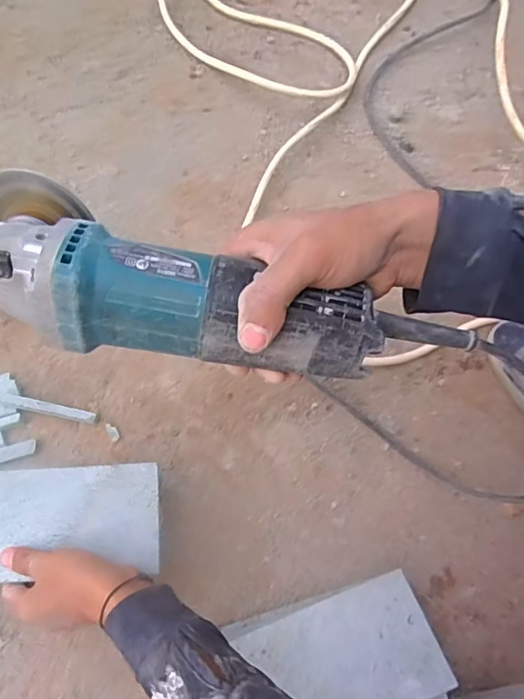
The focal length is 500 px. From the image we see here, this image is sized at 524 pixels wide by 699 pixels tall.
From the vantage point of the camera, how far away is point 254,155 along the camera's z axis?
648 mm

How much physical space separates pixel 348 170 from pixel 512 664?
0.552 metres

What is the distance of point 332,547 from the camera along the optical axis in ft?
1.546

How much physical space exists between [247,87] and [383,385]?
0.411 meters

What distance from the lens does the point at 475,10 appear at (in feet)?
2.436

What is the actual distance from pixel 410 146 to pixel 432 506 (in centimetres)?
42.8

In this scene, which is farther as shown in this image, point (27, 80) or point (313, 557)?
point (27, 80)

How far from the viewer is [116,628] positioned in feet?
1.008

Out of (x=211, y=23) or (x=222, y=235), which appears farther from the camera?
(x=211, y=23)

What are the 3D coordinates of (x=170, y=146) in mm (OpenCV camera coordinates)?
(-118, -244, 652)

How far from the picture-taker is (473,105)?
70.3 centimetres

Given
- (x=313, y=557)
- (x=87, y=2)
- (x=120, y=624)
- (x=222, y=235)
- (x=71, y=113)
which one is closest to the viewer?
(x=120, y=624)

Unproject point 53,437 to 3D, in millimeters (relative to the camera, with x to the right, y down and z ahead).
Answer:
(-219, 93, 490)

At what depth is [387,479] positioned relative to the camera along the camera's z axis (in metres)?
0.505

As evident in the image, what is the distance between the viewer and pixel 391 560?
1.549ft

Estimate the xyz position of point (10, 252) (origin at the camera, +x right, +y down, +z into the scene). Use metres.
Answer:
(-0.144, -0.054, 0.279)

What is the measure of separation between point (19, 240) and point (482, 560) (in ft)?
1.594

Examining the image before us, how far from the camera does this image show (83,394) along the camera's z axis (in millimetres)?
509

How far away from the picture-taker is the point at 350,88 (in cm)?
66.4

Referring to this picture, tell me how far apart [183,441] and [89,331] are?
0.778 ft

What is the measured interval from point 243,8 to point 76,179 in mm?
338

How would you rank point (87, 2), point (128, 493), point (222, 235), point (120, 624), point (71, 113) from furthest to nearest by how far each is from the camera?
point (87, 2) → point (71, 113) → point (222, 235) → point (128, 493) → point (120, 624)

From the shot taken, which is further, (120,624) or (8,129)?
(8,129)
